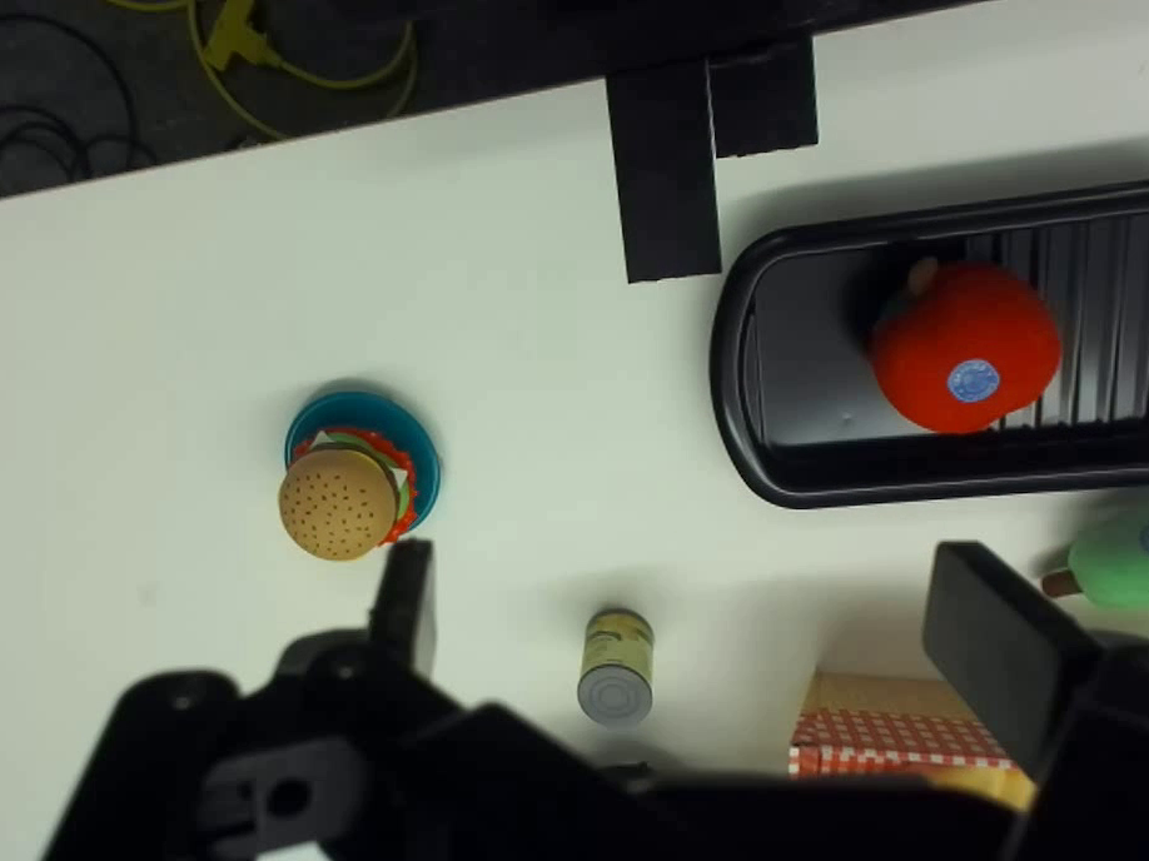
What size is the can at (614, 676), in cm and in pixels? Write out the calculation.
True size: about 7.1 cm
Opposite edges: (613, 726), (616, 610)
Apparent size = sqrt((616 - 613)^2 + (726 - 610)^2) = 116 px
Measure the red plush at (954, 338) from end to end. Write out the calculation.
True size: about 6.9 cm
Opposite edges: (916, 298), (1019, 407)
Apparent size = sqrt((1019 - 916)^2 + (407 - 298)^2) = 150 px
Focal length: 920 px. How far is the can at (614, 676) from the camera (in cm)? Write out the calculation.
Depth = focal length * true size / apparent size = 920 * 7.1 / 116 = 56.3 cm
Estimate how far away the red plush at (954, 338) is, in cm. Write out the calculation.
Depth = focal length * true size / apparent size = 920 * 6.9 / 150 = 42.3 cm
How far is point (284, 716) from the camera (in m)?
0.113
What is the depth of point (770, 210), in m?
0.474
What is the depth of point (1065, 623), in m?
0.128
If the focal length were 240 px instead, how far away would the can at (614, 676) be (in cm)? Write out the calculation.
Depth = focal length * true size / apparent size = 240 * 7.1 / 116 = 14.7 cm
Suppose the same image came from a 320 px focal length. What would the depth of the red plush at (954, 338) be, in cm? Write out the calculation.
Depth = focal length * true size / apparent size = 320 * 6.9 / 150 = 14.7 cm
